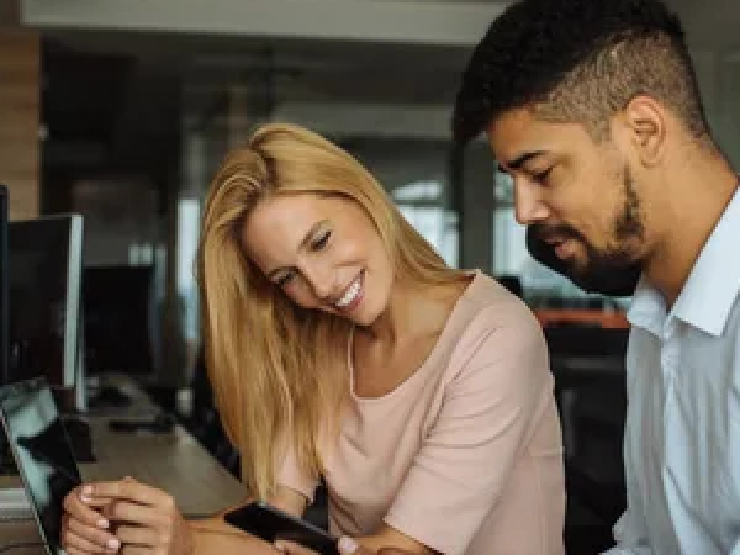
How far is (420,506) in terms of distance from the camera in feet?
5.38

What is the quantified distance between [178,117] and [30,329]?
257 inches

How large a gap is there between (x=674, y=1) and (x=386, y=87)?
6.78 feet

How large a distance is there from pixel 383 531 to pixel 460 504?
11cm

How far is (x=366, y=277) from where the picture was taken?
1.89 m

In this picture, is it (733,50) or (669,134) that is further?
(733,50)

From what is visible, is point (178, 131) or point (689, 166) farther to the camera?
point (178, 131)

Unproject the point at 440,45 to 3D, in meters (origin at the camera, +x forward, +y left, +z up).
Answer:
(8.40, -0.46, 1.53)

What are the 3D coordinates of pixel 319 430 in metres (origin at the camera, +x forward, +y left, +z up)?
(1.97, 0.08, -0.24)

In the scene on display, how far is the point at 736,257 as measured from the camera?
1.31 meters

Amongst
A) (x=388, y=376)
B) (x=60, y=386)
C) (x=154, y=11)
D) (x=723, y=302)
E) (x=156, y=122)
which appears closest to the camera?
(x=723, y=302)

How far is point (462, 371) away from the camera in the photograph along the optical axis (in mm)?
1771

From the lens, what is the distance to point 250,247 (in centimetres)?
196

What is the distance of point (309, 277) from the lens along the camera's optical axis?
189 cm

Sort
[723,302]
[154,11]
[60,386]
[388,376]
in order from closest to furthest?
1. [723,302]
2. [388,376]
3. [60,386]
4. [154,11]

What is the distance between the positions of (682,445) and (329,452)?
72 centimetres

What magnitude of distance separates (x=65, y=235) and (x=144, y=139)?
262 inches

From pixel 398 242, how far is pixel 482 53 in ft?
1.92

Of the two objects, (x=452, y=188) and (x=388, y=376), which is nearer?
(x=388, y=376)

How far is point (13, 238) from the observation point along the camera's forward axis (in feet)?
9.68

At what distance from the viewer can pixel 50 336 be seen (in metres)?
2.85

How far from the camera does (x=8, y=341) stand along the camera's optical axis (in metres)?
2.41

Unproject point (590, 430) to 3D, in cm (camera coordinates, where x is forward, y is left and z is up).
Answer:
(244, -42, -29)
